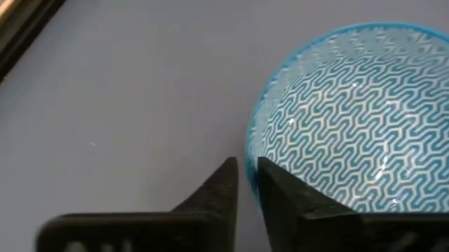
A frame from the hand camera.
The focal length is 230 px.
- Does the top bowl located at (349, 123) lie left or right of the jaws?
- From what I can see, right.
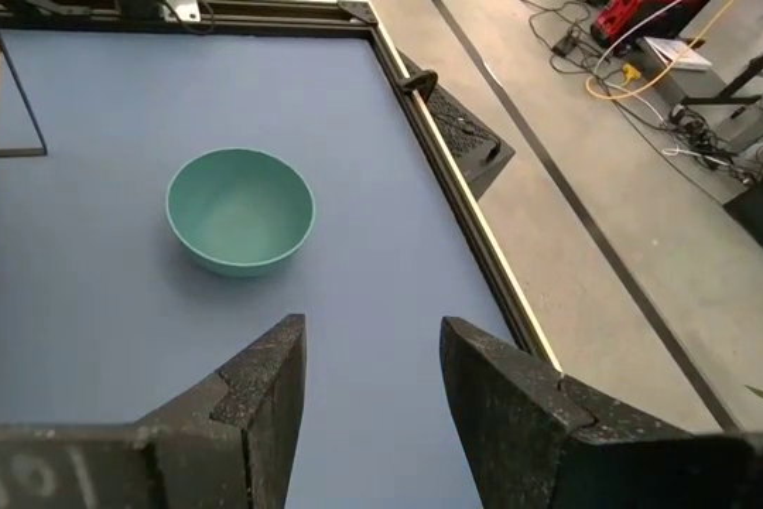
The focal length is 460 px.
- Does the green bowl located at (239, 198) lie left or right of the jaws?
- From what I can see, left.
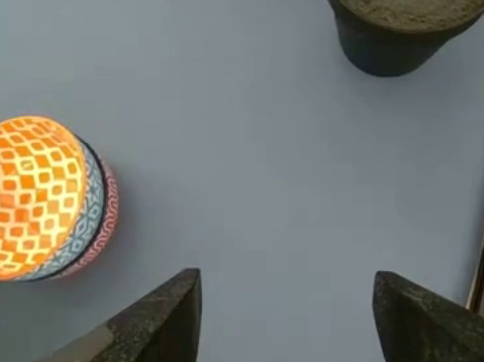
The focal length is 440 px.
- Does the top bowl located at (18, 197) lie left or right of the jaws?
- From what I can see, left.
